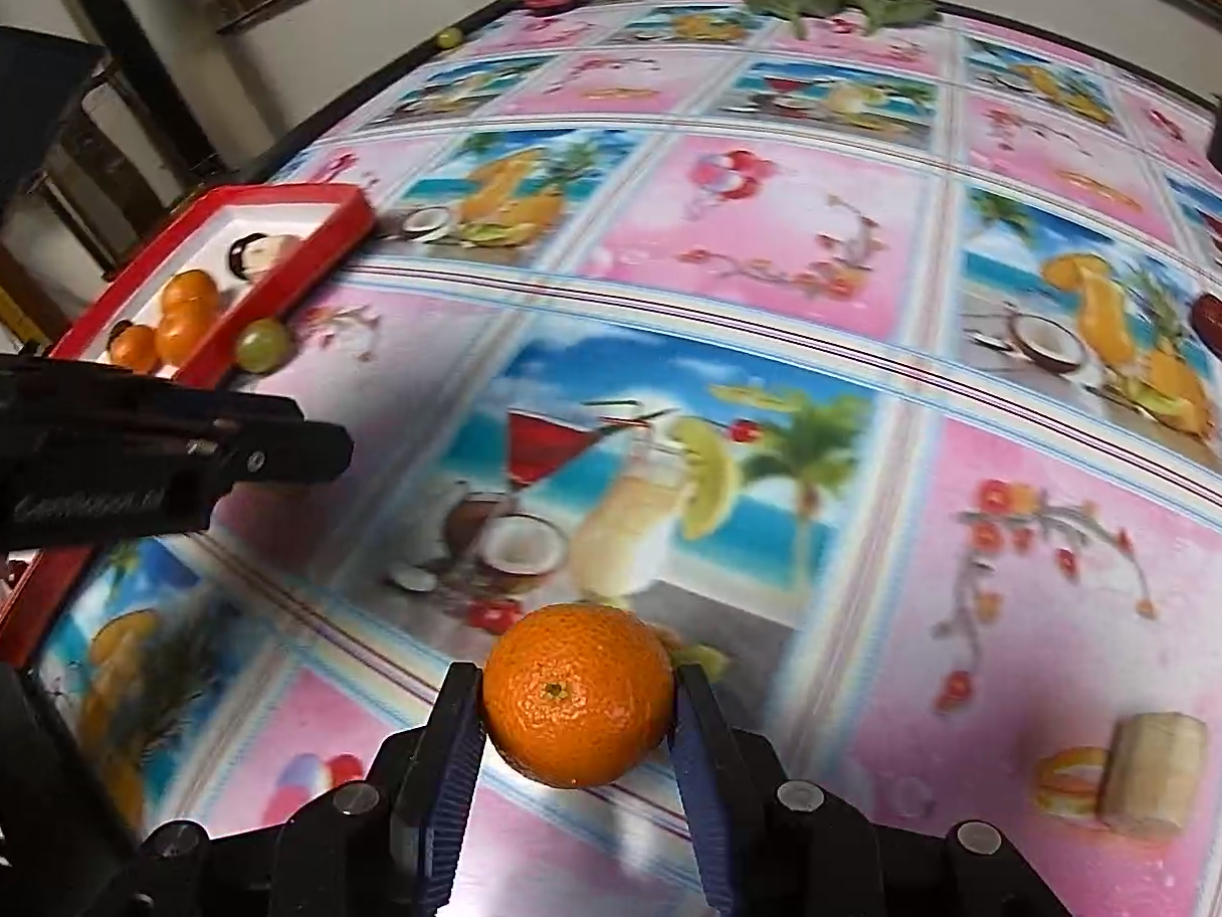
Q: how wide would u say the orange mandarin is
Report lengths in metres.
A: My estimate is 0.035 m.
